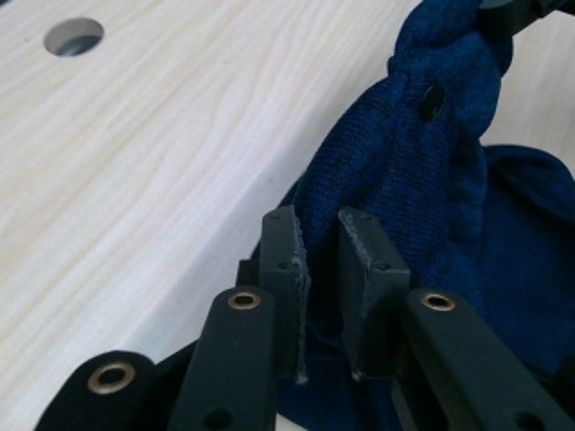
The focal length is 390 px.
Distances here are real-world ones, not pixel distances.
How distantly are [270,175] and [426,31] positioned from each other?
150 millimetres

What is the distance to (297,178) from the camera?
0.872 feet

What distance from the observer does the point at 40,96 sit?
29.8cm

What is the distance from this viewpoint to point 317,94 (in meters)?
0.302

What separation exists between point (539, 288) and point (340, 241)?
0.644ft

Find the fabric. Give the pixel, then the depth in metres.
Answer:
(405,180), 0.116 metres

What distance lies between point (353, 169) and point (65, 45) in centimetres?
34.5

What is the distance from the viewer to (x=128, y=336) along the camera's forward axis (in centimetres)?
21.5

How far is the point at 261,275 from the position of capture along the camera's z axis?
80 mm

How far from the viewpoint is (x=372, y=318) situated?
0.254 ft

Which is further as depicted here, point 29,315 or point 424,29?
point 29,315

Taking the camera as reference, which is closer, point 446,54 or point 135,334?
point 446,54

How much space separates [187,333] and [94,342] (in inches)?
2.03

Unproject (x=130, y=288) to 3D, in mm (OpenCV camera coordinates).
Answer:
(-92, 43, 228)

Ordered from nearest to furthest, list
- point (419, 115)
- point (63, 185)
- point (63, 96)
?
point (419, 115) < point (63, 185) < point (63, 96)

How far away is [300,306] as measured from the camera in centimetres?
8.1

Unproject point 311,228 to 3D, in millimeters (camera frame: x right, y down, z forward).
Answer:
(6, 4, 102)

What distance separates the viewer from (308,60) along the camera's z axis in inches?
12.57
